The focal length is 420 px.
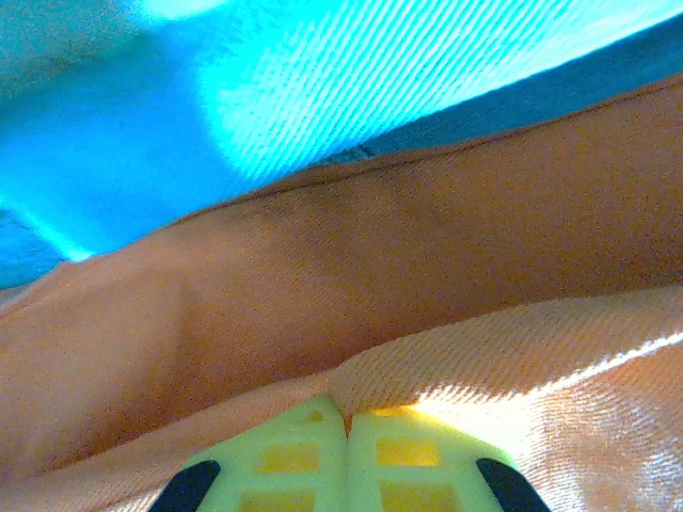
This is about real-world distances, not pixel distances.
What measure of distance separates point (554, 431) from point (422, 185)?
77 millimetres

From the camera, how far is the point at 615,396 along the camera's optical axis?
0.101m

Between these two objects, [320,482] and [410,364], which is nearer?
[320,482]

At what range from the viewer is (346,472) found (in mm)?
60

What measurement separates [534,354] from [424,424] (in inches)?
0.98

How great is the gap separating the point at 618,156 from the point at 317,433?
4.43 inches

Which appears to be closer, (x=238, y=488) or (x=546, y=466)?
(x=238, y=488)

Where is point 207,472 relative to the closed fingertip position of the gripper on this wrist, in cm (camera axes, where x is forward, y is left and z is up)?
(-3.3, 2.1, 0.4)

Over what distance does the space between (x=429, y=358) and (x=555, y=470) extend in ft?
0.192

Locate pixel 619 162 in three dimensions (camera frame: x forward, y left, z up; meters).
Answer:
(0.119, -0.079, 0.027)

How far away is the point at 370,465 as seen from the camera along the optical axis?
61 mm

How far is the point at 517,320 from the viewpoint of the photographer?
0.085m

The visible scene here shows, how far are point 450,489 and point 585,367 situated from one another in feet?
0.123

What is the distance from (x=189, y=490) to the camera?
5.6cm

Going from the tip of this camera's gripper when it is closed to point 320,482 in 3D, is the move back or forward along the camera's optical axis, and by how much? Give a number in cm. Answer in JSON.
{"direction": "back", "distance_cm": 3.6}

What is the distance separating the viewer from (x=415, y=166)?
131mm

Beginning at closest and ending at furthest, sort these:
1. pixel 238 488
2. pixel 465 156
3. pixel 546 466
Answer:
pixel 238 488 < pixel 546 466 < pixel 465 156

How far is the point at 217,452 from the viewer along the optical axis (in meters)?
0.066

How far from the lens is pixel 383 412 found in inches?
3.12

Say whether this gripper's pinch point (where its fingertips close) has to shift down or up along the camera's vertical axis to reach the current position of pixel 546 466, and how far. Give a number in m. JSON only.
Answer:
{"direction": "down", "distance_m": 0.019}

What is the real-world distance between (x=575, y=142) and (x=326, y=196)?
0.077m

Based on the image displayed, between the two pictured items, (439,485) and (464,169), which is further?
(464,169)

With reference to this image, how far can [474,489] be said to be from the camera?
56mm

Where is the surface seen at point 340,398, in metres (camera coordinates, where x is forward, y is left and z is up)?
(0.082, 0.000, -0.028)

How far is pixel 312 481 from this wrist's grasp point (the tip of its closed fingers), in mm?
36

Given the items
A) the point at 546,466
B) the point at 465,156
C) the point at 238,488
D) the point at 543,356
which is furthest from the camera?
the point at 465,156

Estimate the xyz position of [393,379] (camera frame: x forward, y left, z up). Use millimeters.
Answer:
(80, -10, -24)
